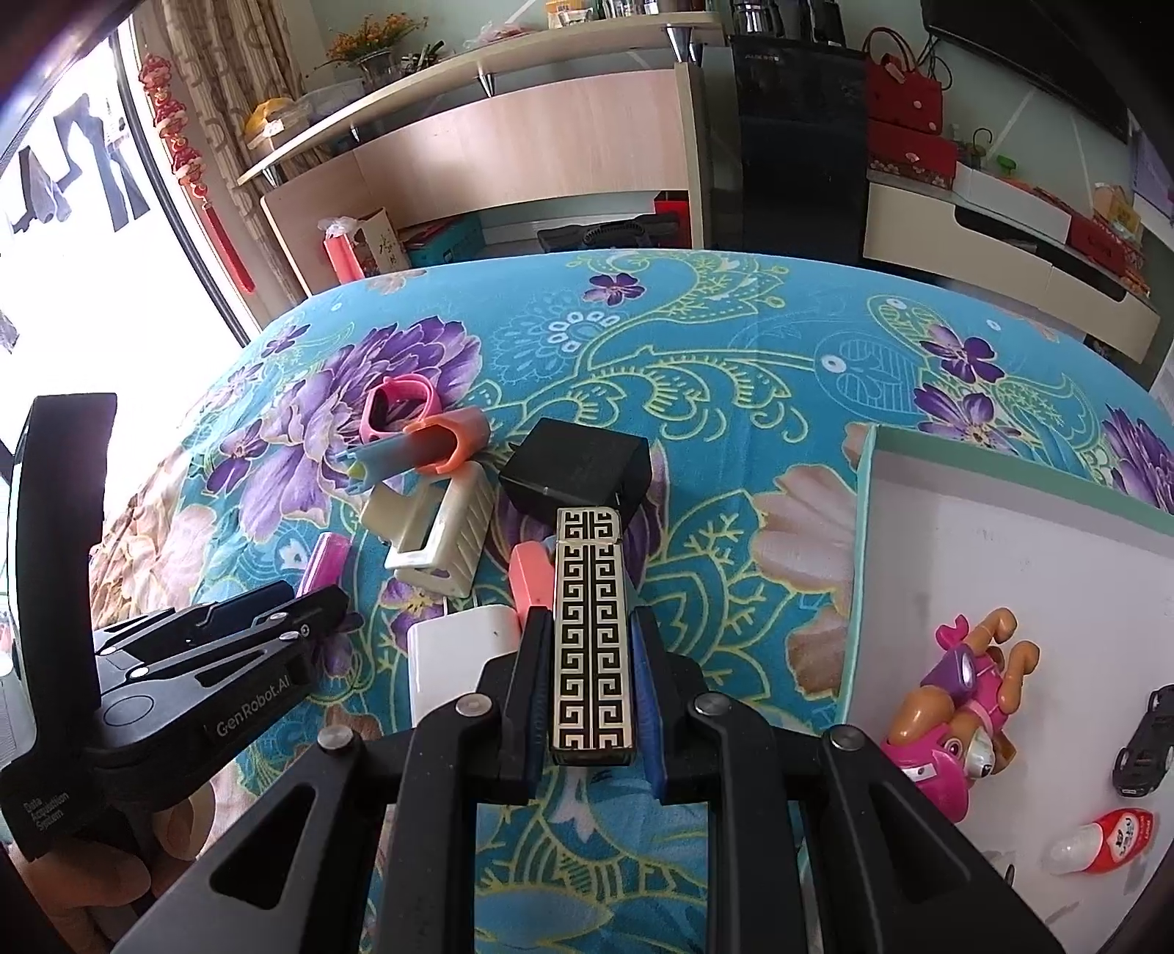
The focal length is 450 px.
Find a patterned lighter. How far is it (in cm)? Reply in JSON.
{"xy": [593, 730], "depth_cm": 9.0}
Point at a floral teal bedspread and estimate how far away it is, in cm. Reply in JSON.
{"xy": [752, 369], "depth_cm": 22.2}
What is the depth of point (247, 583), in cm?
19.9
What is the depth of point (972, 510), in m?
0.147
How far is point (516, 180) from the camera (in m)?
1.148
